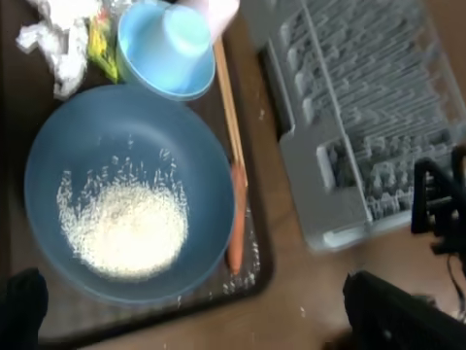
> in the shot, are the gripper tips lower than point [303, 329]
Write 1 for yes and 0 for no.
0
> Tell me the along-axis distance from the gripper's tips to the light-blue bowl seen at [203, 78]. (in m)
0.31 m
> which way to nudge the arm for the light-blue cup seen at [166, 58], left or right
left
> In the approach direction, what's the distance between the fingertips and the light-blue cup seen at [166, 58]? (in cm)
27 cm
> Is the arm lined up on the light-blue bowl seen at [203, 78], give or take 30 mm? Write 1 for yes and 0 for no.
1
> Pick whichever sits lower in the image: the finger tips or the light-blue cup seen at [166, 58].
the finger tips
